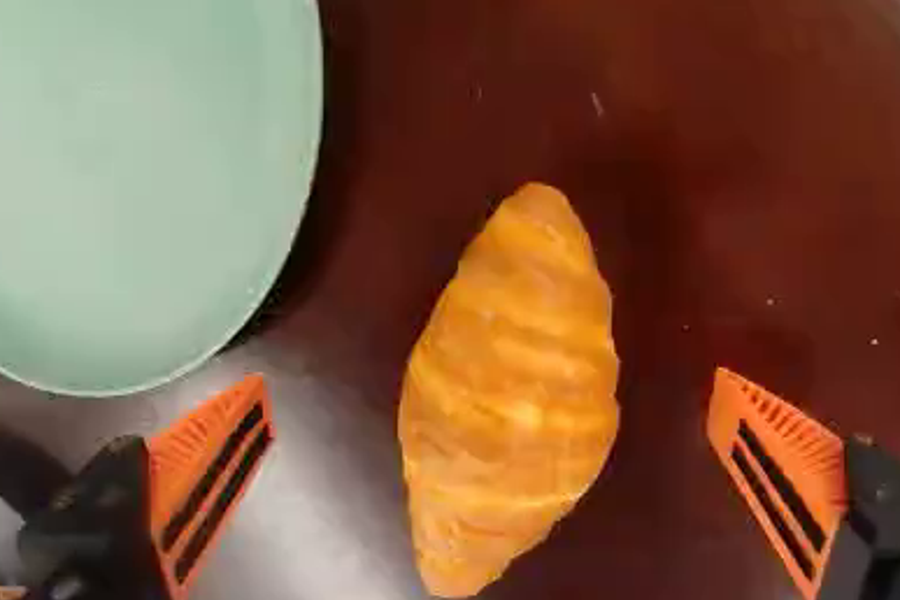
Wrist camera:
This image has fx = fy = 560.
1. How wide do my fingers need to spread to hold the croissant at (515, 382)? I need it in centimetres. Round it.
7 cm
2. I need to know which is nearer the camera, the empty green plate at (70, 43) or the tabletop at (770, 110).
the tabletop
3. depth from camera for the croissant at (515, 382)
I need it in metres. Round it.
0.15 m
